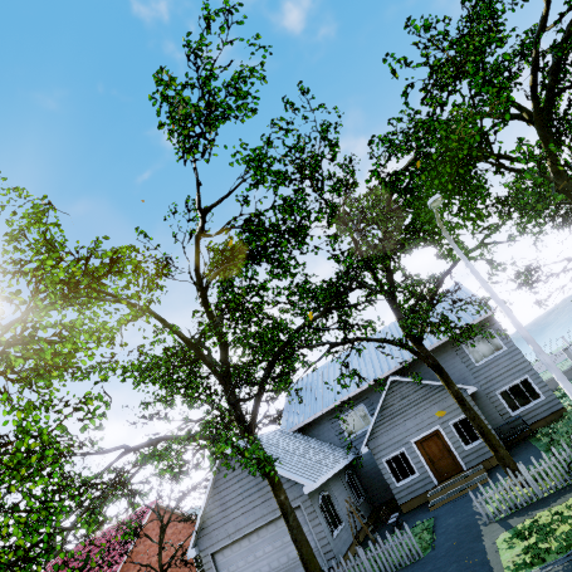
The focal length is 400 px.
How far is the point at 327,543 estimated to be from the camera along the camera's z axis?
59.6 ft

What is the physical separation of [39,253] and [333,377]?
72.8 ft

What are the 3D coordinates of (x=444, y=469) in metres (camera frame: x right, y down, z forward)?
(7.97, 9.06, 21.54)

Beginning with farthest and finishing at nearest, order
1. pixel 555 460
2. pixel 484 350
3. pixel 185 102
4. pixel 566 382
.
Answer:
pixel 484 350 → pixel 555 460 → pixel 566 382 → pixel 185 102

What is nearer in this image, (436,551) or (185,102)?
(185,102)

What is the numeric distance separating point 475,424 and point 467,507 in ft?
10.9

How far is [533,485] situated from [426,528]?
5194 mm

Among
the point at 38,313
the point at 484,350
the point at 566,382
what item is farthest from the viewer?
the point at 484,350

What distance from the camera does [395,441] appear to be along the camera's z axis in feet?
74.0

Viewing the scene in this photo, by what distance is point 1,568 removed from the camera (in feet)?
36.1

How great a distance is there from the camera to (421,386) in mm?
22558

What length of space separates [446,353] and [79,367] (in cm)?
2199

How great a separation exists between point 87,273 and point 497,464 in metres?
20.7

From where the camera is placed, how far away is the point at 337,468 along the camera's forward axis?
2222 centimetres

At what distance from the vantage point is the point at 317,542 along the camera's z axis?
18.3 meters

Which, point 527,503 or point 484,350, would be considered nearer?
point 527,503

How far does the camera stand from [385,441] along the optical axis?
22723 mm

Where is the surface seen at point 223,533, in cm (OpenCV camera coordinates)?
(-289, 1118, 1993)

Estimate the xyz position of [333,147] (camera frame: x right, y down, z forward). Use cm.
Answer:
(169, -494, 1376)

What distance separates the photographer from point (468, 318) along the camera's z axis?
24.9m

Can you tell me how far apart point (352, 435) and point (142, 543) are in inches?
627

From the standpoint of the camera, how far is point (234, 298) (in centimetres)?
1306

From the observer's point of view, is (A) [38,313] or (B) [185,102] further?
(B) [185,102]
